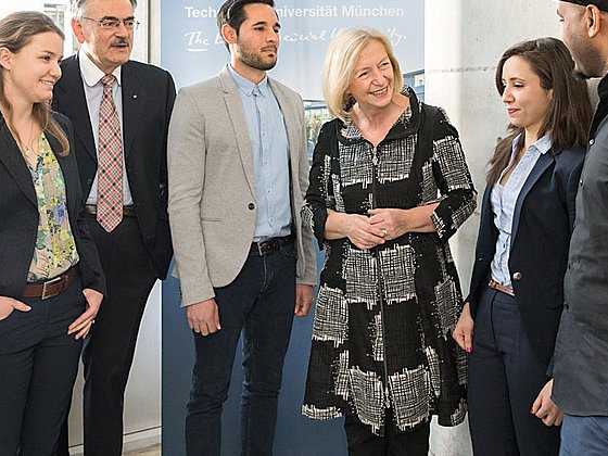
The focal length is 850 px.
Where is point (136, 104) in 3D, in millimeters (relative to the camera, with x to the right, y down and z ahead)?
(-587, -431, 2988)

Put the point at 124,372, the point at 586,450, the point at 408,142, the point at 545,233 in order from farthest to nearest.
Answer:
the point at 124,372, the point at 408,142, the point at 545,233, the point at 586,450

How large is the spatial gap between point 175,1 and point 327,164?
116cm

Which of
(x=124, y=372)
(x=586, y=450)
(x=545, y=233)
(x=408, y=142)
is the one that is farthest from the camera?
(x=124, y=372)

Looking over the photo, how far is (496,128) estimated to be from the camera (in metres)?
2.87

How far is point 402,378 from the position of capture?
8.48 ft

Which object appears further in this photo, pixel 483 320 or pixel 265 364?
pixel 265 364

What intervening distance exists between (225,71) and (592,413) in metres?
1.90

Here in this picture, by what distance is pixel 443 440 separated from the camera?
138 inches

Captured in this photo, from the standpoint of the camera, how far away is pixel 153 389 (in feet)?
13.5

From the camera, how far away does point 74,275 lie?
2604mm

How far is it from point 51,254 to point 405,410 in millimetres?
1155

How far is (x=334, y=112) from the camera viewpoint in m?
2.72

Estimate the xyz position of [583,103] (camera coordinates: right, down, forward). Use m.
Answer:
(0.72, -0.32, 2.18)

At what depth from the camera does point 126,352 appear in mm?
3067

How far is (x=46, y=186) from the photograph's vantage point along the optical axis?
2.51 metres

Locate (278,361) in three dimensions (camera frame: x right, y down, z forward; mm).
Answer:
(-94, 489, 3123)

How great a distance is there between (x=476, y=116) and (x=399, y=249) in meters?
0.75

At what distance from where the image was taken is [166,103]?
3.07 metres

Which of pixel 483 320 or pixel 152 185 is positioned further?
pixel 152 185

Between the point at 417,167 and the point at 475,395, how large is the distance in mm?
706

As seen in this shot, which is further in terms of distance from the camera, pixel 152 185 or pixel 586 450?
pixel 152 185

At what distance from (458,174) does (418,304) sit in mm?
421
